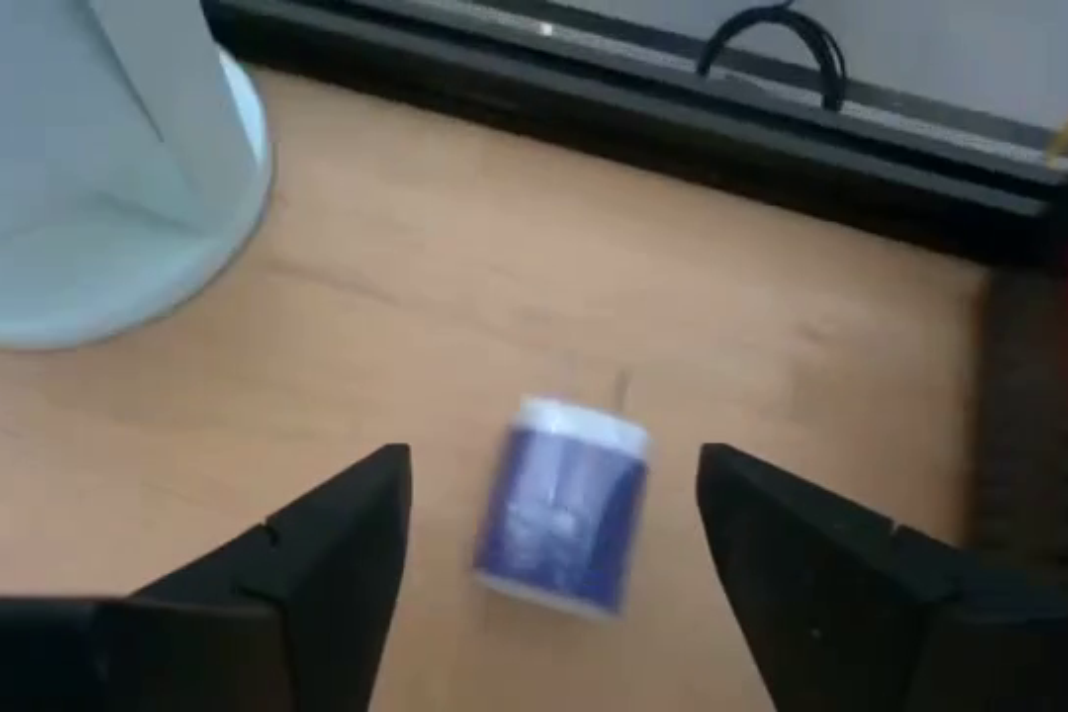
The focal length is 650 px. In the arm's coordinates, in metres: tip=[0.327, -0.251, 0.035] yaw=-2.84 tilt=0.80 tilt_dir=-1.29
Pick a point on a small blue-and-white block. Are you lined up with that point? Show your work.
Small blue-and-white block: pixel (562, 501)
Where the gripper would land, going straight down: (545, 487)
Gap right in the picture ≈ 0.004 m
Gap up in the picture ≈ -0.002 m
Picture right, in the arm's axes = (cos(yaw), sin(yaw)) = (cos(-2.84), sin(-2.84)) = (-0.955, -0.297)
Picture up, in the arm's axes = (-sin(yaw), cos(yaw)) = (0.297, -0.955)
Move = gap right × picture right + gap up × picture up = 0.004 × (-0.955, -0.297) + (-0.002) × (0.297, -0.955) = (-0.004, 0.001) m
New position = tip + move = (0.327, -0.251) + (-0.004, 0.001) = (0.323, -0.250) m
Length of the move = √((-0.004)² + 0.001²) = 0.004 m
Lined up (within 0.02 m)? 0.004 < 0.02, so yes
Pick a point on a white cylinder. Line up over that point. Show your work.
White cylinder: pixel (44, 159)
Where the gripper would land, going straight down: (545, 487)
Gap right in the picture ≈ -0.088 m
Gap up in the picture ≈ 0.048 m
Picture right, in the arm's axes = (cos(yaw), sin(yaw)) = (cos(-2.84), sin(-2.84)) = (-0.955, -0.297)
Picture up, in the arm's axes = (-sin(yaw), cos(yaw)) = (0.297, -0.955)
Move = gap right × picture right + gap up × picture up = -0.088 × (-0.955, -0.297) + 0.048 × (0.297, -0.955) = (0.098, -0.020) m
New position = tip + move = (0.327, -0.251) + (0.098, -0.020) = (0.425, -0.271) m
Length of the move = √(0.098² + (-0.020)²) = 0.100 m
Lined up to begin with (within 0.02 m)? 0.100 ≥ 0.02, so no
